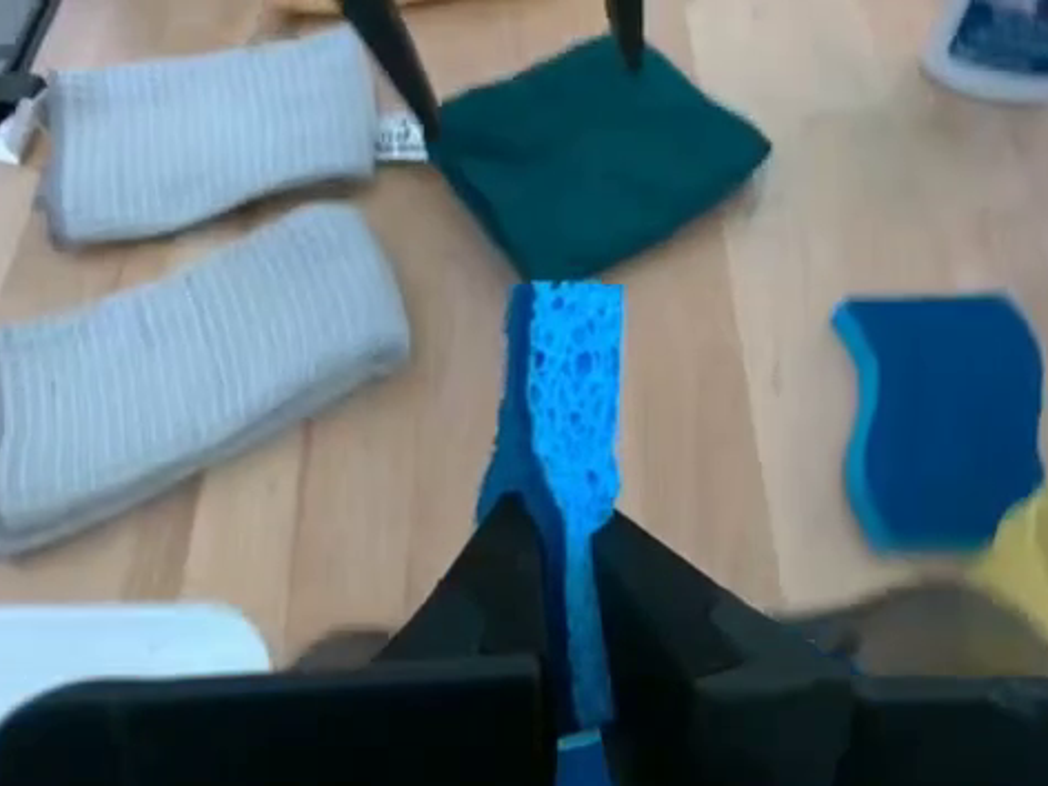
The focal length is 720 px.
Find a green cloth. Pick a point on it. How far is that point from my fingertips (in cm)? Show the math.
Where the fingertips would meet: at (567, 528), depth ≈ 10.9 cm
Green cloth: at (587, 154), depth ≈ 34.1 cm
Forward = object depth - fingertip depth = 34.1 - 10.9 = 23.2 cm
Right of the fingertips ≈ 3.2 cm
Down from the fingertips ≈ -13.8 cm
Distance = √(forward² + right² + down²) = √(23.2² + 3.2² + (-13.8)²) = 27.2 cm
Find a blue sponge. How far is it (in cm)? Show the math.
Position in the image: (942, 456)
Opposite edges: (856, 427), (1038, 419)
Size in pixels = √((1038 - 856)² + (427 - 419)²) = 182 px
Real size ≈ 6.4 cm
Distance = focal length · real size / size in pixels = 720 · 6.4 / 182 = 25.3 cm
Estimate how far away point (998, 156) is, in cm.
33.7
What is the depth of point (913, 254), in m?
0.32
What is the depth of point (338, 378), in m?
0.32
